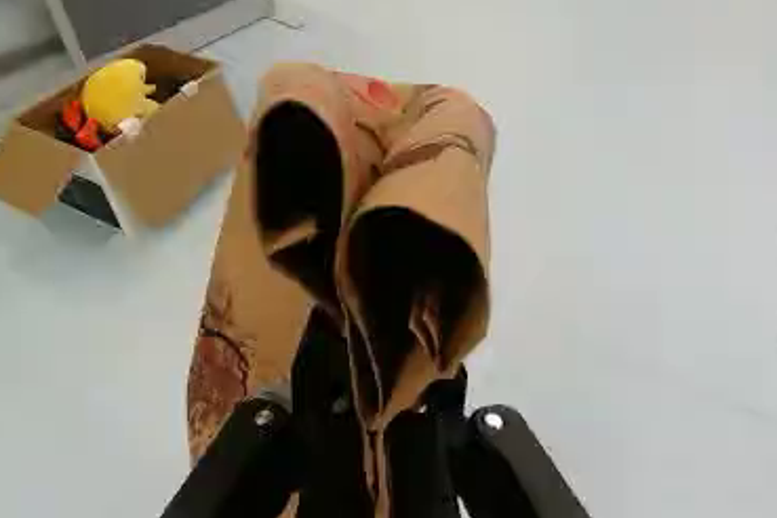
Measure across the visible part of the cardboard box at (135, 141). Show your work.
Real size: about 58.2 cm
Endpoints: (20, 209), (225, 89)
Apparent size = sqrt((225 - 20)^2 + (209 - 89)^2) = 238 px
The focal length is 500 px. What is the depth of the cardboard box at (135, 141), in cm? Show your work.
Depth = focal length * real size / apparent size = 500 * 58.2 / 238 = 122.3 cm
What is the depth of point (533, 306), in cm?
120.6
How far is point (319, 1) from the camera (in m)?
2.522
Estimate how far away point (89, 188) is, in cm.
127.3
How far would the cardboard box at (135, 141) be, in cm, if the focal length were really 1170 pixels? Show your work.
Depth = focal length * real size / apparent size = 1170 * 58.2 / 238 = 286.1 cm
